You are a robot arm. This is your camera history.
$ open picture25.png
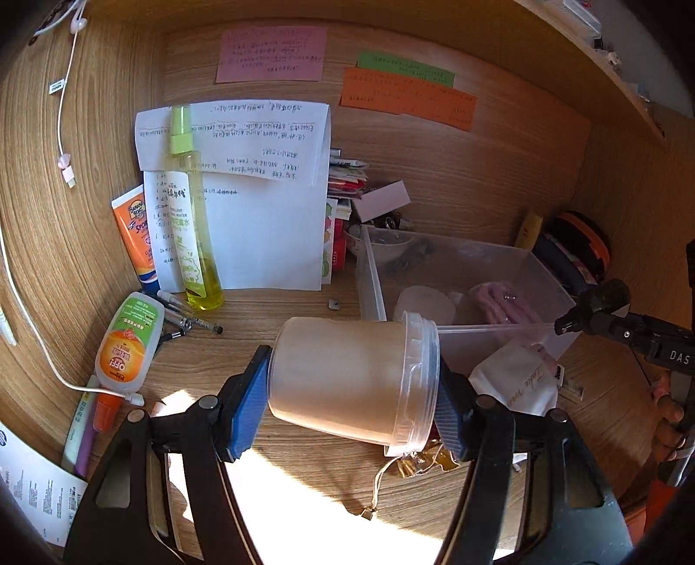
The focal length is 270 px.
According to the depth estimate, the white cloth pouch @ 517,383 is 16.1 centimeters from the camera.
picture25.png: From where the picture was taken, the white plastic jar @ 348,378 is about 9.5 centimeters away.
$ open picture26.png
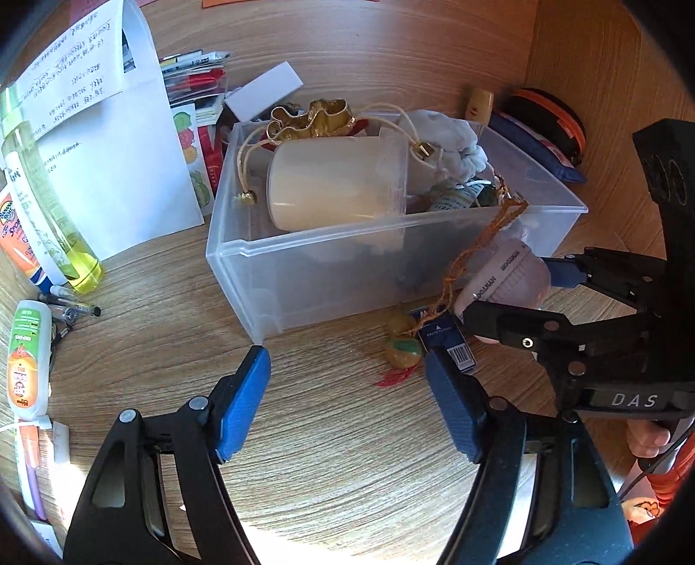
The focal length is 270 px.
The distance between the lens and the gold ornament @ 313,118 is 12.4 centimeters.
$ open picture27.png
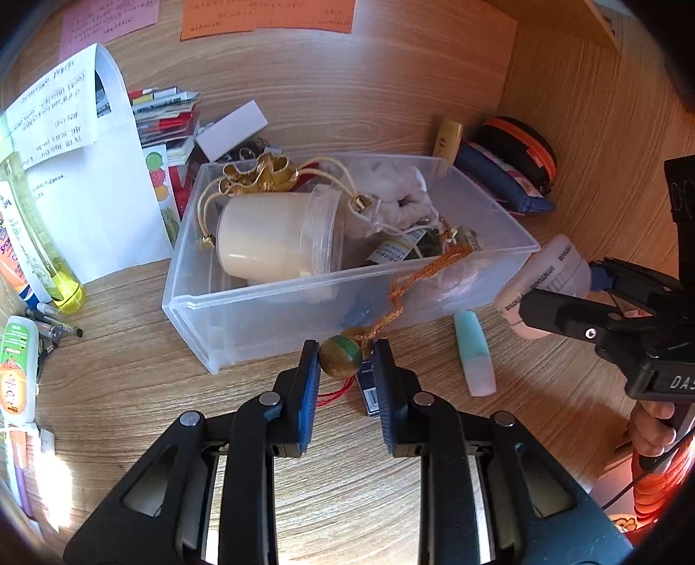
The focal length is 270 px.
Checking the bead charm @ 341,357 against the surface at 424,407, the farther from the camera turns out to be the bead charm @ 341,357.
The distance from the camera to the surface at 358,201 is 15.6 centimeters.
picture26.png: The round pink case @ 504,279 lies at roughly 11.7 centimeters from the camera.
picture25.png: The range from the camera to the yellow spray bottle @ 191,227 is 21.5 centimeters.
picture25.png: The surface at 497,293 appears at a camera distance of 30.8 centimeters.
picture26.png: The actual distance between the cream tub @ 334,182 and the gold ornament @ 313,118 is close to 4.7 centimeters.
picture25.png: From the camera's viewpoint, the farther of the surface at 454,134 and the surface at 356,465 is the surface at 454,134.
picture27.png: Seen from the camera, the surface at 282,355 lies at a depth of 17.6 centimeters.
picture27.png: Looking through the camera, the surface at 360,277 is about 13.1 centimeters away.
